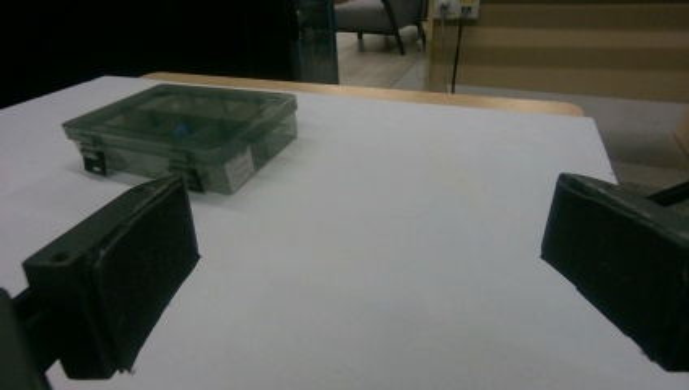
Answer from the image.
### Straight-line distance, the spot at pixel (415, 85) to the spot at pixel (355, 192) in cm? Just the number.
250.1

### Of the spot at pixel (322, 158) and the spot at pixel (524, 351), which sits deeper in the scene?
spot at pixel (322, 158)

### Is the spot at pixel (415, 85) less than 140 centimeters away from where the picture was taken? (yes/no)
no

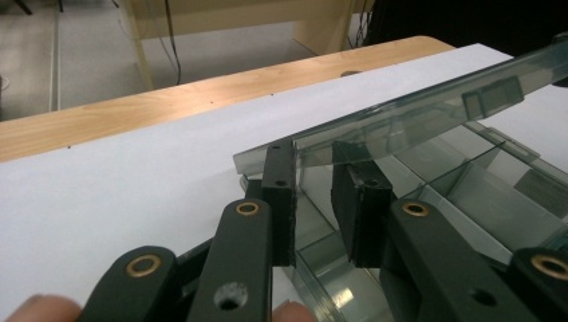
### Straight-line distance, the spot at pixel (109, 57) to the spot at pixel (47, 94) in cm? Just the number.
48.9

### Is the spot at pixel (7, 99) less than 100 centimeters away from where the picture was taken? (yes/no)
no

